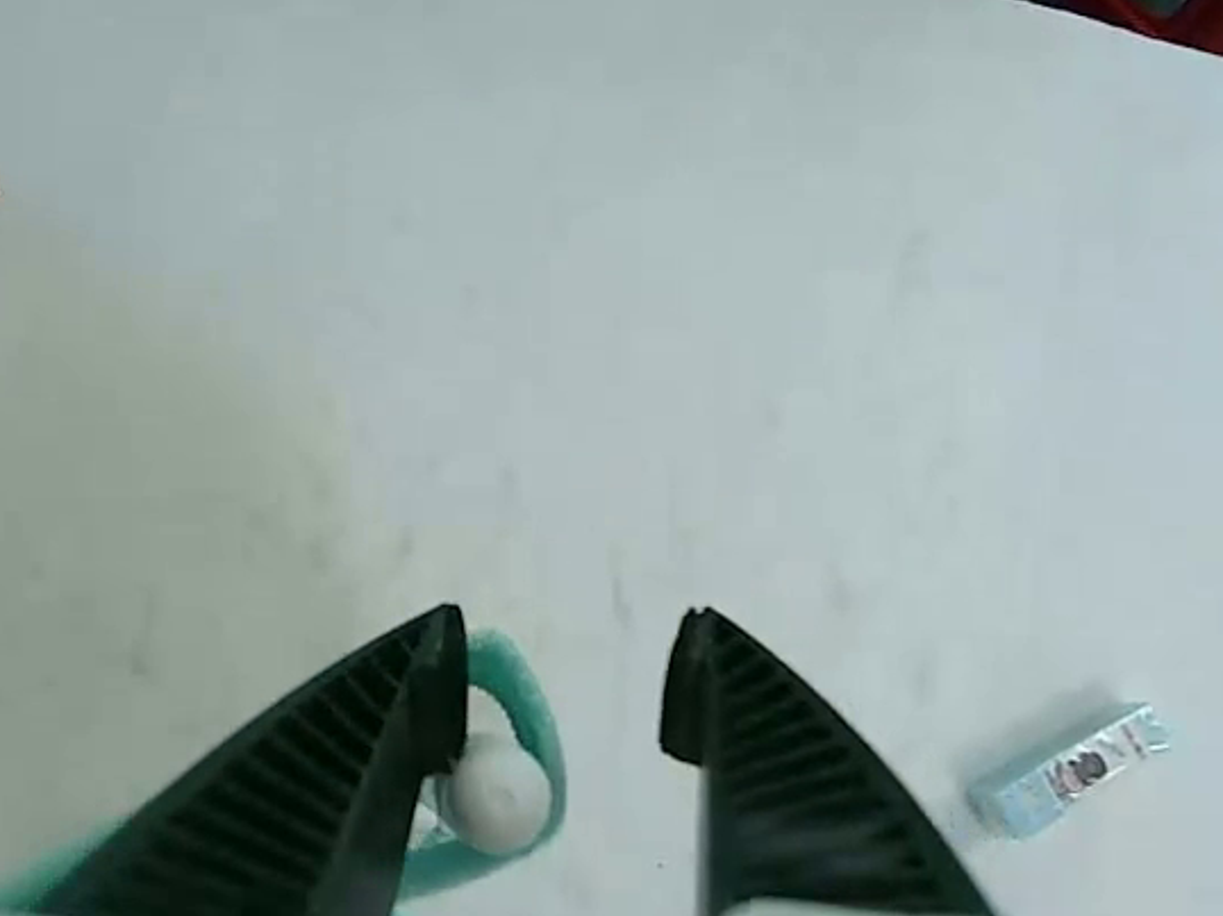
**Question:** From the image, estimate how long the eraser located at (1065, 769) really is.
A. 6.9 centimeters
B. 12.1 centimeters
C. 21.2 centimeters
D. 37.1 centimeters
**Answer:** A.

